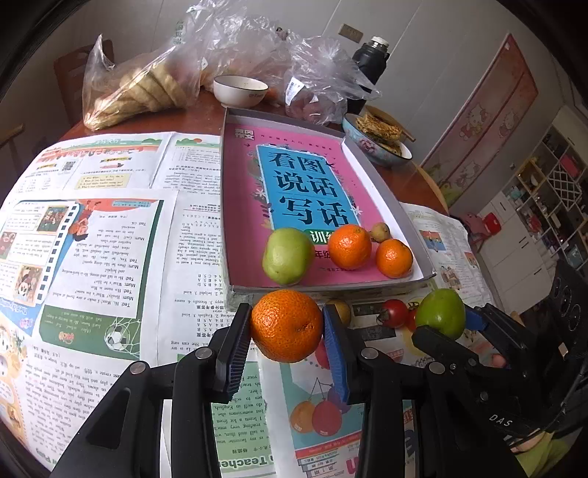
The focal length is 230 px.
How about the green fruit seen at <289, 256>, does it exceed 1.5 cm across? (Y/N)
Y
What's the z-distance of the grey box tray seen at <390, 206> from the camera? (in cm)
29.2 cm
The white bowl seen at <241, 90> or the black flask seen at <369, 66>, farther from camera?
the black flask
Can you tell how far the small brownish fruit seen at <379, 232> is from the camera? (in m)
0.247 m
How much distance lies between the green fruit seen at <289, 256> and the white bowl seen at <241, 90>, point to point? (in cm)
35.2 cm
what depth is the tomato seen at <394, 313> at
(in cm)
19.2 cm
